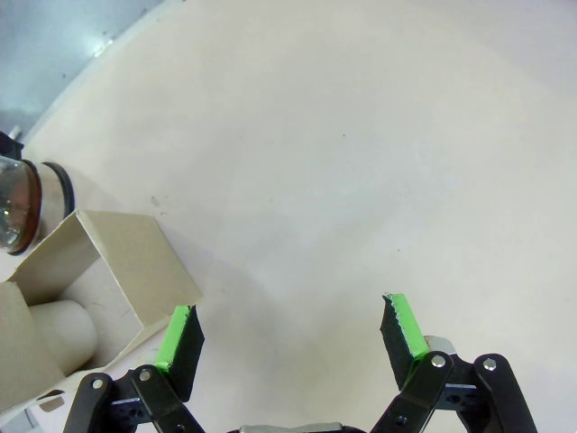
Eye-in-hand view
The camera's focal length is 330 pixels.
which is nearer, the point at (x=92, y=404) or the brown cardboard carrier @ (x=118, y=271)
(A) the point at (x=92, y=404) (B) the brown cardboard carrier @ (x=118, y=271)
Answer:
A
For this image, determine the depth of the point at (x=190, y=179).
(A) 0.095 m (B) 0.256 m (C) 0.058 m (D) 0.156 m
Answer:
B
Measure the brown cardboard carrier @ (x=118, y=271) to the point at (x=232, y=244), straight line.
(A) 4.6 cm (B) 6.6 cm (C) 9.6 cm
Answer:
C
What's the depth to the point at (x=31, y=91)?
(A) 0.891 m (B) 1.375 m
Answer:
B
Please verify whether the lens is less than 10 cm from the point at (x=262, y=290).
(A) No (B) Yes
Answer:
A
